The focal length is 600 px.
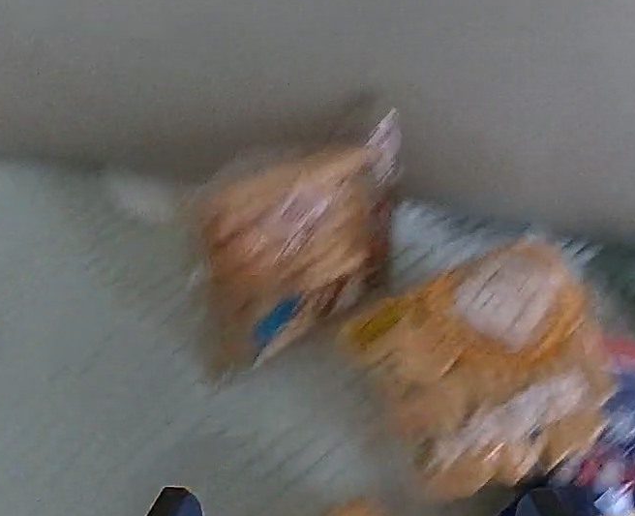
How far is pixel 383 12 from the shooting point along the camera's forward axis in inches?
6.98

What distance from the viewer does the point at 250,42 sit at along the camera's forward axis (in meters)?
0.190

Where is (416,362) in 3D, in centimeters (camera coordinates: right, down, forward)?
(3.2, 3.3, 18.9)

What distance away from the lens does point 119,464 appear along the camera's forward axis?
7.84 inches

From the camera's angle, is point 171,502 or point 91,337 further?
point 91,337

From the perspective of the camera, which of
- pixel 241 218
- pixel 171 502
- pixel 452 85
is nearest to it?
pixel 171 502

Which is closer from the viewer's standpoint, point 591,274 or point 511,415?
point 511,415

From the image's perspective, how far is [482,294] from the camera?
19.4cm

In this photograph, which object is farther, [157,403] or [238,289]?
[157,403]

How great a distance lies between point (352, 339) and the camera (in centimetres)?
21.3

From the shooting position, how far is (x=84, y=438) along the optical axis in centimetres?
20.3

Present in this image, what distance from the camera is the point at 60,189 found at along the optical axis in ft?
0.858

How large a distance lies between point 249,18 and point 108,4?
0.048m

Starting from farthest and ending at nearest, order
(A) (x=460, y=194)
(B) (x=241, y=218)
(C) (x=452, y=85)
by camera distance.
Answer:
1. (A) (x=460, y=194)
2. (C) (x=452, y=85)
3. (B) (x=241, y=218)

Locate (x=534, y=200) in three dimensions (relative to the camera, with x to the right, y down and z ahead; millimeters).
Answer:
(92, -26, 244)

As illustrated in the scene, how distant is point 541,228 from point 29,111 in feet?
0.748

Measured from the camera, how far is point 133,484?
196mm

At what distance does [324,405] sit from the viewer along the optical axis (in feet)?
0.712

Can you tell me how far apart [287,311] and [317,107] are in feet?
0.238

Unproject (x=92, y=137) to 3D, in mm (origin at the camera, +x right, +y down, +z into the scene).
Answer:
(-95, -53, 241)

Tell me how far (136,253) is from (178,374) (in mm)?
58

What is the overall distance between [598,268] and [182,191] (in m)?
0.197

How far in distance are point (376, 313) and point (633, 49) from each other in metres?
0.129
